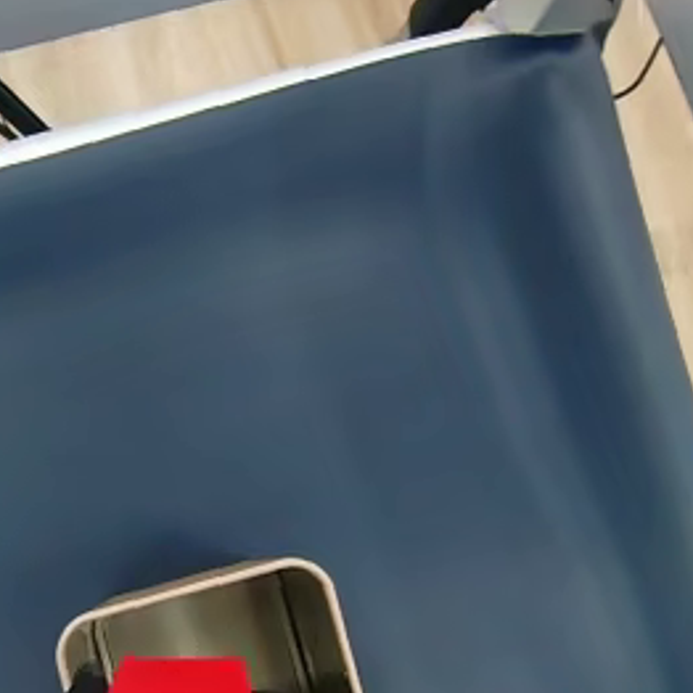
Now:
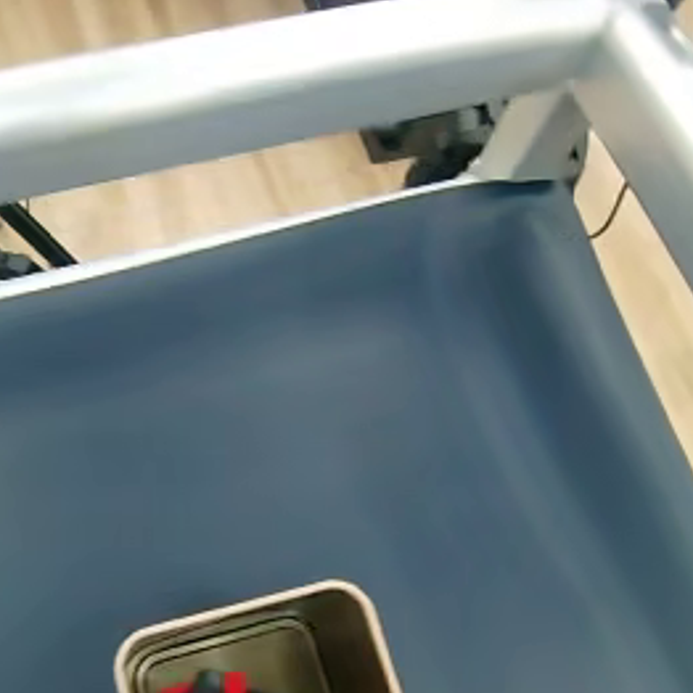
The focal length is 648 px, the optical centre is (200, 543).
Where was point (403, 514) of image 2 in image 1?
[371, 422]
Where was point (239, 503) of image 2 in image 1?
[190, 410]
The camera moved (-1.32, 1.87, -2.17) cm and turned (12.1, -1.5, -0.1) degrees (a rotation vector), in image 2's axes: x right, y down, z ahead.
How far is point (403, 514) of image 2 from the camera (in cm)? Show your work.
Same point in image 1: (371, 422)
Lens distortion: small
Corrected for the turn = (371, 422) rotated by (-12.1, 1.5, 0.1) degrees = (386, 560)
Shift in y = 560 - 514 = 46 px
Pixels from centre = 560 - 543 = 17 px
Depth = (focal length * move down - pixels from centre * move ahead) / shift = (648 * 1.87 - 17 * (-2.17)) / 46 = (1211.76 - (-36.89)) / 46 = 1248.65 / 46 = 27.1 cm
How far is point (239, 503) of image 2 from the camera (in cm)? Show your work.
Same point in image 1: (190, 410)
Lens distortion: small
Corrected for the turn = (190, 410) rotated by (-12.1, 1.5, 0.1) degrees = (207, 549)
Shift in y = 549 - 503 = 46 px
Pixels from centre = 549 - 543 = 6 px
Depth = (focal length * move down - pixels from centre * move ahead) / shift = (648 * 1.87 - 6 * (-2.17)) / 46 = (1211.76 - (-13.02)) / 46 = 1224.78 / 46 = 26.6 cm
